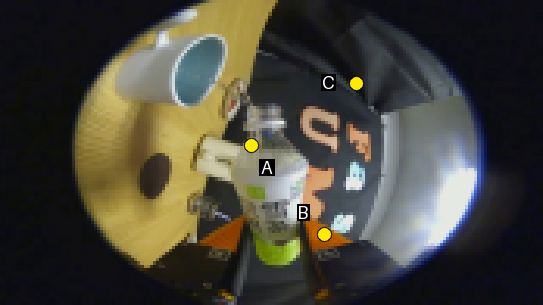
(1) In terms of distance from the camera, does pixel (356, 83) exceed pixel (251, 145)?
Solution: yes
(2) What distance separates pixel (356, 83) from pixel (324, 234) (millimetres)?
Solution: 1310 mm
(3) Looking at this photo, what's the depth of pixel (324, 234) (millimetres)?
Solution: 94 mm
